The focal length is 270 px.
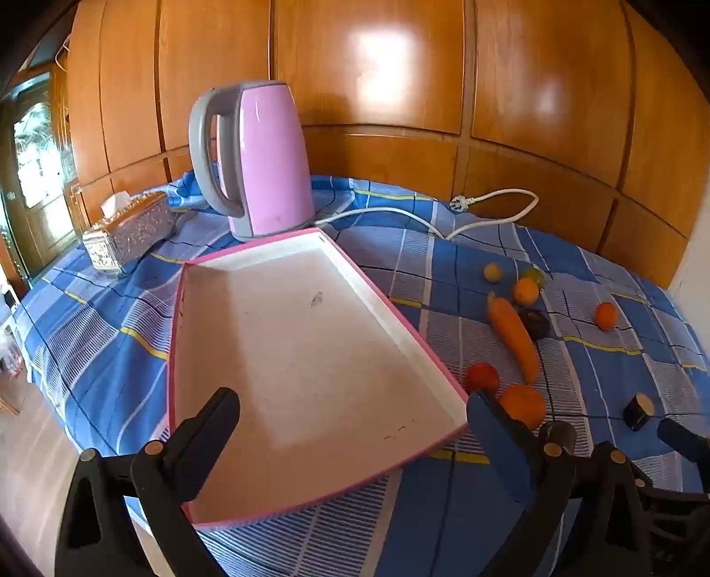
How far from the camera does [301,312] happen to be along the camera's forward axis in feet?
0.872

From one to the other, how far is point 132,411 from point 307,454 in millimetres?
161

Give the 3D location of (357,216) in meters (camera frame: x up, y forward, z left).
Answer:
(0.158, 0.445, -0.009)

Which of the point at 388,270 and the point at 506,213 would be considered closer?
the point at 388,270

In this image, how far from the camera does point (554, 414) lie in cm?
17.4

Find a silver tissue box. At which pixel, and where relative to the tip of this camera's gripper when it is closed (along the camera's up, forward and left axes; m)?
(128, 231), offset (0.167, 0.203, 0.379)

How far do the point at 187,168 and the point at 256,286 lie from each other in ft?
1.850

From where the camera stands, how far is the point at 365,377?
0.207 metres

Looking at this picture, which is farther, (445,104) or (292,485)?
(445,104)

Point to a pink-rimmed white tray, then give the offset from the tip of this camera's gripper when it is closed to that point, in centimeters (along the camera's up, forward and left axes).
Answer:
[310, 355], offset (-0.4, 9.4, 3.4)

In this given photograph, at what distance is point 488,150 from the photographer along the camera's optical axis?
1.337 feet

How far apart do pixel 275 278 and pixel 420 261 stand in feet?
0.608

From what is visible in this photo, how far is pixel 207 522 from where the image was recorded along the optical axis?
4.43 inches

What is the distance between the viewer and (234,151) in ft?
0.940

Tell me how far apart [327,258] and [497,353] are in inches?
8.73

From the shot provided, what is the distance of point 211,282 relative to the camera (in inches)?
12.05

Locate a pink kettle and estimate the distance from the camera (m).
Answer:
[266, 160], 0.311 m

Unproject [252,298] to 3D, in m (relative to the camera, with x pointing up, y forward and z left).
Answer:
(0.012, 0.283, 0.108)

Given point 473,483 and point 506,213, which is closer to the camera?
point 473,483

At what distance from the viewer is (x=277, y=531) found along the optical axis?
0.388 ft
